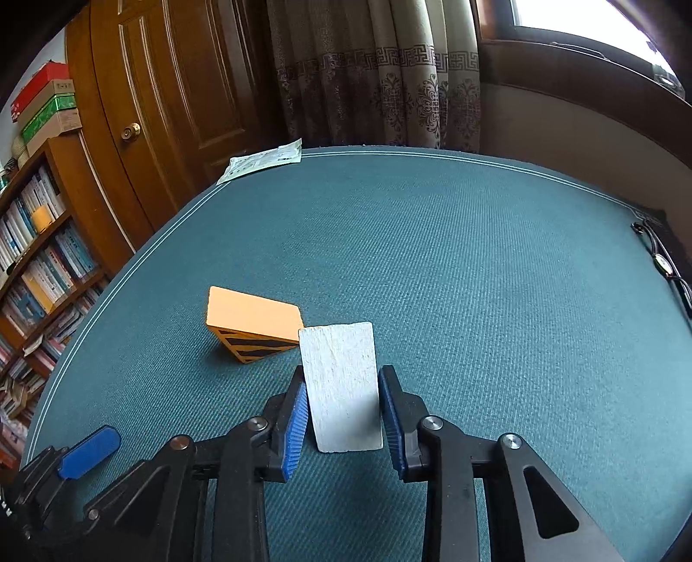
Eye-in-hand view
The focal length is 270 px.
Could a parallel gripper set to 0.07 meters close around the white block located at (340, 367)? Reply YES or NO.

YES

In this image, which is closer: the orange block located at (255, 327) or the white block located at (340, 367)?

The white block

